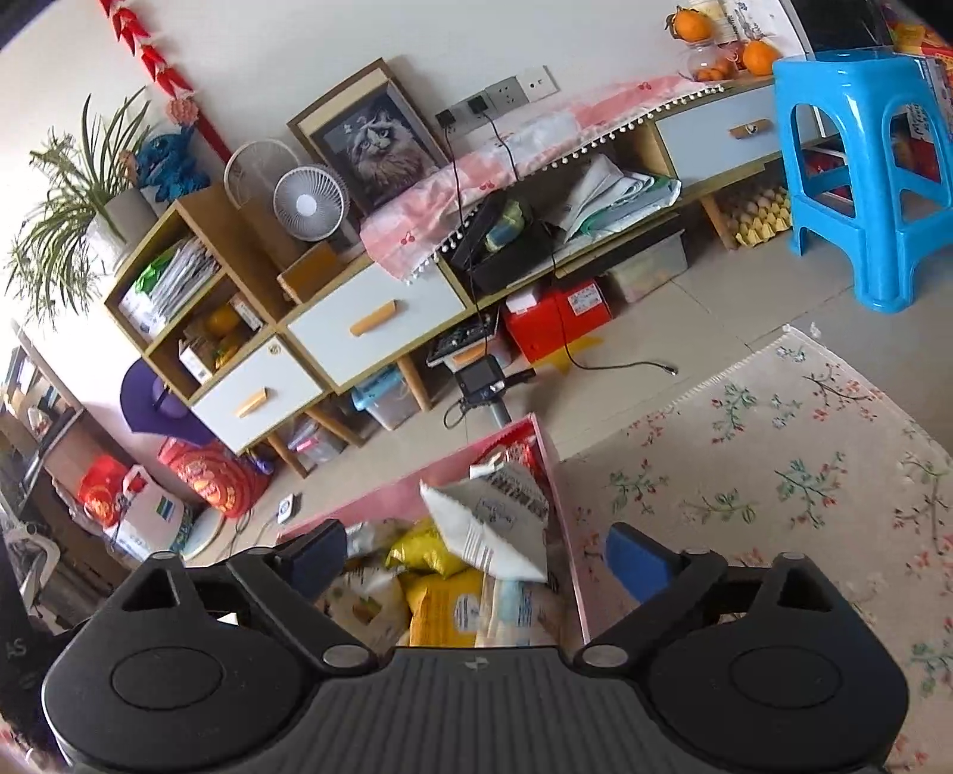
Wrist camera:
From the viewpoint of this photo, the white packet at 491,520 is 8 in away.
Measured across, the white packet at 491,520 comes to 2 in.
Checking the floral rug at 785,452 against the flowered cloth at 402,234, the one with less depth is the floral rug.
